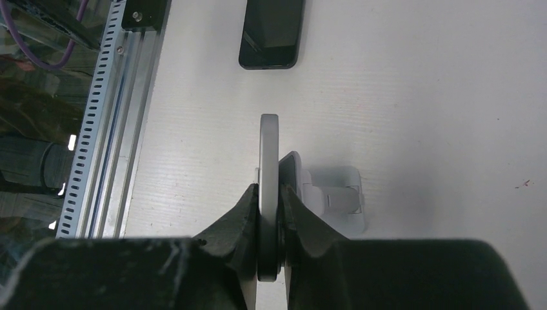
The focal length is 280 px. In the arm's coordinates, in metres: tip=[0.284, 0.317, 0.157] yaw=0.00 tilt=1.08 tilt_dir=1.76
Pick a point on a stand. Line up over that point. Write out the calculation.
Stand: at (336, 201)
Where the gripper would land: (319, 197)
Offset right in the image ≈ 0.023 m
Offset up in the image ≈ -0.004 m
Image right, in the arm's axes = (cos(yaw), sin(yaw)) = (cos(0.00), sin(0.00)) = (1.000, 0.000)
Image up, in the arm's axes = (-sin(yaw), cos(yaw)) = (0.000, 1.000)
Move = offset right × image right + offset up × image up = 0.023 × (1.000, 0.000) + (-0.004) × (0.000, 1.000) = (0.023, -0.004) m
Target = tip + move = (0.284, 0.317) + (0.023, -0.004) = (0.307, 0.313) m
Length of the move = √(0.023² + (-0.004)²) = 0.023 m
Lined up already (within 0.02 m)? 0.023 ≥ 0.02, so no
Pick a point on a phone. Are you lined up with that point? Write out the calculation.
Phone: at (269, 155)
Where the gripper would land: (319, 197)
Offset right in the image ≈ 0.012 m (measured in the arm's xy plane; from this camera angle, the point appears left of the landing spot)
Offset up in the image ≈ 0.012 m
Image right, in the arm's axes = (cos(yaw), sin(yaw)) = (cos(0.00), sin(0.00)) = (1.000, 0.000)
Image up, in the arm's axes = (-sin(yaw), cos(yaw)) = (0.000, 1.000)
Move = offset right × image right + offset up × image up = 0.012 × (1.000, 0.000) + 0.012 × (0.000, 1.000) = (0.012, 0.012) m
Target = tip + move = (0.284, 0.317) + (0.012, 0.012) = (0.296, 0.329) m
Length of the move = √(0.012² + 0.012²) = 0.017 m
Lined up (within 0.02 m)? 0.017 < 0.02, so yes
